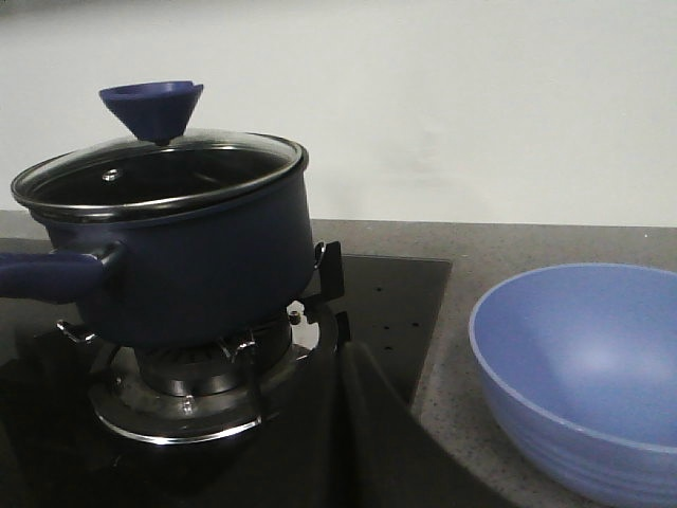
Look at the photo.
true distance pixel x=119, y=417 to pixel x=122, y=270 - 4.6 inches
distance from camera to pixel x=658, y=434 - 11.0 inches
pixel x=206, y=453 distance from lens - 12.0 inches
